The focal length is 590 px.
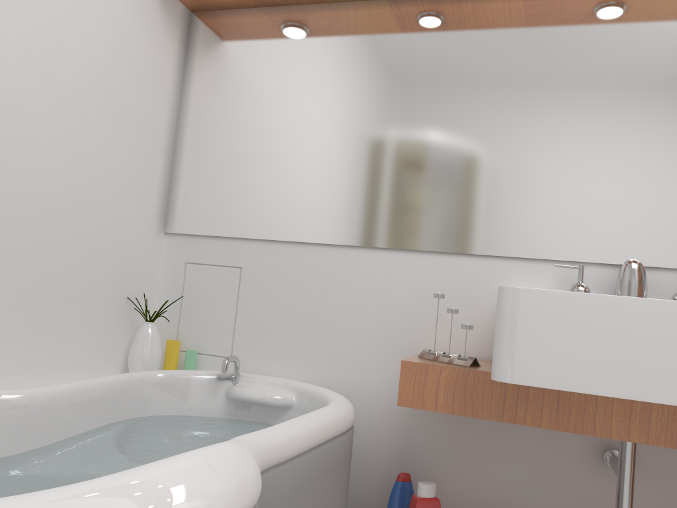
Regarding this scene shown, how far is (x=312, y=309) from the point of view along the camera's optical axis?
2.05m

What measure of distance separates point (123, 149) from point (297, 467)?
127 cm

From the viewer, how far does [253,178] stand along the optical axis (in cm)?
217

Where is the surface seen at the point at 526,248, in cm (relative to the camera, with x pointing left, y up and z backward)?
(-59, 2, -185)

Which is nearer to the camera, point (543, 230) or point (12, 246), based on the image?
point (12, 246)

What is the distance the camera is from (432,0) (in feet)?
6.65

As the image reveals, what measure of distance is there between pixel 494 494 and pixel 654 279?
81cm

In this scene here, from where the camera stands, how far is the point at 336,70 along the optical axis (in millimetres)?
2112

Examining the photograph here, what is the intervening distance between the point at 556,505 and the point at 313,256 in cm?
110

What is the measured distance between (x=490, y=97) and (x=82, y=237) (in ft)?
4.56

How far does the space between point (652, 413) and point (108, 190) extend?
1713mm

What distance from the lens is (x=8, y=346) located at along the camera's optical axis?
1617 mm

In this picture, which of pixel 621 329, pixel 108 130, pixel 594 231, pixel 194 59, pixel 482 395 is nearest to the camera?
pixel 621 329

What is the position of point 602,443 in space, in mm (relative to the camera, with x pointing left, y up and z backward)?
(-783, -561, -1738)

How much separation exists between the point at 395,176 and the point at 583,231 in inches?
24.7

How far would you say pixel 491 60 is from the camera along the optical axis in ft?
6.38

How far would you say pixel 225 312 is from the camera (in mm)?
2158

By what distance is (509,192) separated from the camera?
189cm

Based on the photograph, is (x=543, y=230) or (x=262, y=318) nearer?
(x=543, y=230)

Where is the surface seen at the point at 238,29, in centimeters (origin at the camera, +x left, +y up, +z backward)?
(38, 86, -225)

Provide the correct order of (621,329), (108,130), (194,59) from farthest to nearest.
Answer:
(194,59) > (108,130) > (621,329)

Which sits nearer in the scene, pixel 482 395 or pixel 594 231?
pixel 482 395

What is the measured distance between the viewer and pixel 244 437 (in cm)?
112
